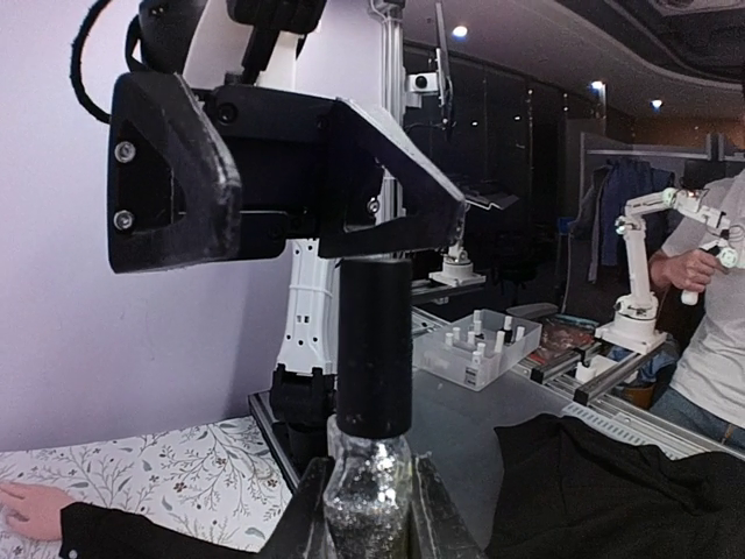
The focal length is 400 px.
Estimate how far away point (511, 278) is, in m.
3.572
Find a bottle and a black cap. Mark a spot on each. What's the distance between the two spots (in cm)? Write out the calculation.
Bottle: pixel (368, 492), depth ≈ 6.8 cm
Black cap: pixel (374, 383), depth ≈ 7.2 cm
Offset in the image plane ≈ 2.1 cm
Depth offset = 7.2 - 6.8 = 0.4 cm
Total distance = √(offset in the image plane² + depth offset²) = √(2.1² + 0.4²) = 2.1 cm
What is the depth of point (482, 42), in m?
3.416
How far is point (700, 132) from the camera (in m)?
3.570
